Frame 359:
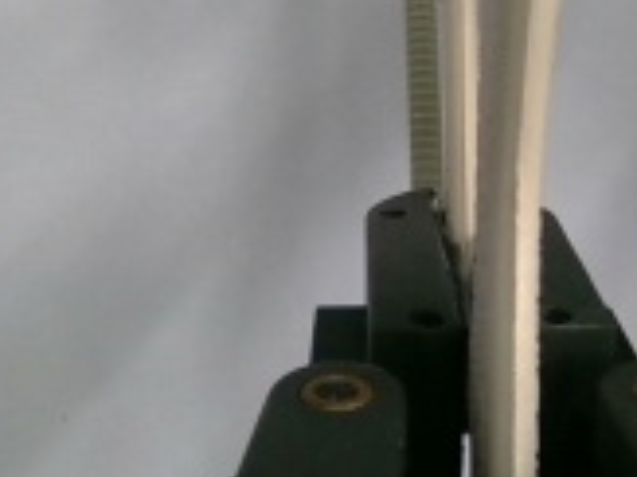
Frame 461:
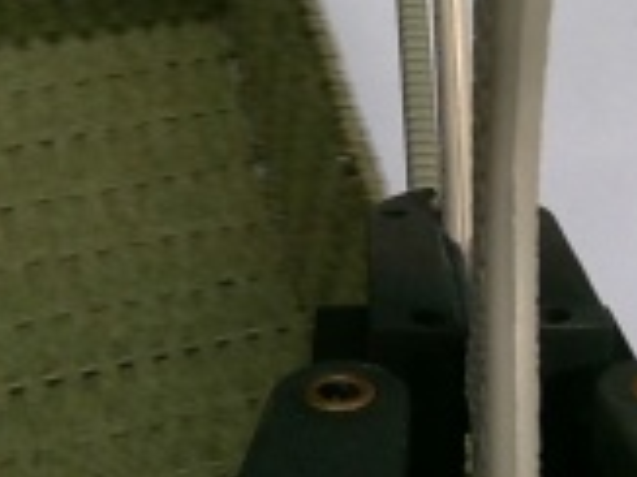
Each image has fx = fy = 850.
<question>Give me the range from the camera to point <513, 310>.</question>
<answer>7.0 cm.</answer>
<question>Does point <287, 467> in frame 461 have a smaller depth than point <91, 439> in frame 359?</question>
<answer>Yes.</answer>
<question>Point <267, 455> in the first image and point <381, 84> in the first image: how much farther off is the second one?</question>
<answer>17.4 cm.</answer>
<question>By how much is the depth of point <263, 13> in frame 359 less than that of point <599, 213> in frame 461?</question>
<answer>13.0 cm.</answer>
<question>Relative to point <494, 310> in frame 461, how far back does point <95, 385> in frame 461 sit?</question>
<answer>23.3 cm.</answer>
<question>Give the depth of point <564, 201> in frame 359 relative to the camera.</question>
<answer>26.5 cm.</answer>
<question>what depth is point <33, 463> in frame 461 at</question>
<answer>28.9 cm.</answer>
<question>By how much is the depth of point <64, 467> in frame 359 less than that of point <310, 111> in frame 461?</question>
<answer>9.5 cm.</answer>
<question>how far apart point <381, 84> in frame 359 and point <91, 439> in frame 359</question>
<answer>12.8 cm.</answer>
